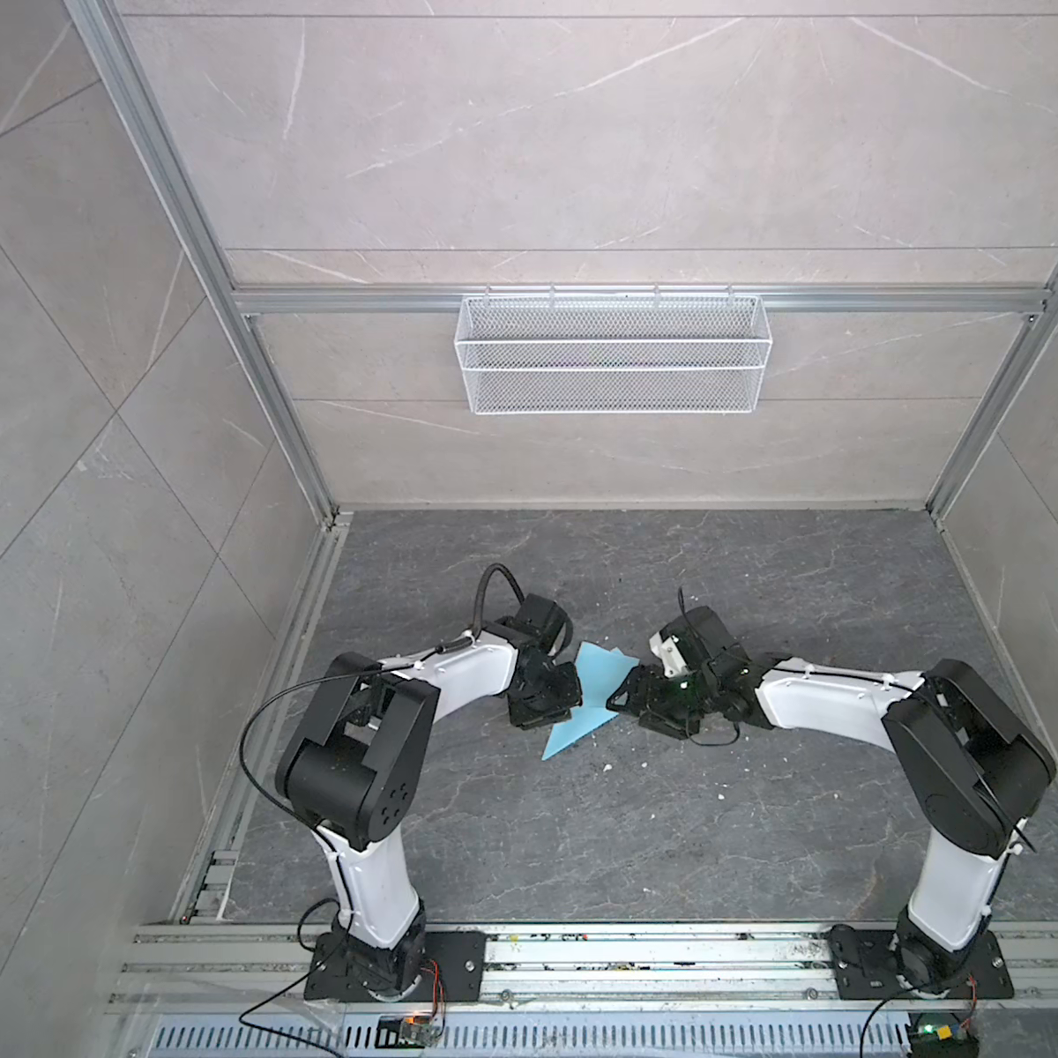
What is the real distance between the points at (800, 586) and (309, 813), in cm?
84.9
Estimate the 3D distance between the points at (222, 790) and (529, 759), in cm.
45.3
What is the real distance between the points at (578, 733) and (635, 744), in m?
0.083
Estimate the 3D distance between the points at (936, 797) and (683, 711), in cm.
34.8
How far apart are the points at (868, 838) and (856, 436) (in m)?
0.676
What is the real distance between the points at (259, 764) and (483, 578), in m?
0.464
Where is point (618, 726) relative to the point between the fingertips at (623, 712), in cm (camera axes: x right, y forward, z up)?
-0.7, 3.3, -2.7
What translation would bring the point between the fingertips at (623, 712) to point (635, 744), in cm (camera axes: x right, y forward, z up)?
1.7, 1.3, -4.9
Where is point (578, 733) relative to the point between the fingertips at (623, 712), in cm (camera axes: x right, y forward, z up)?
-6.5, 1.3, -3.4
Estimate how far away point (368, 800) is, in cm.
48.3
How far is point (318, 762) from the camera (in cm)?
50.1
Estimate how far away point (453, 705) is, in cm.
60.5
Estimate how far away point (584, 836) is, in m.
0.846
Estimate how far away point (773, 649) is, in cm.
103.9
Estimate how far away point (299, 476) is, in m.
1.177
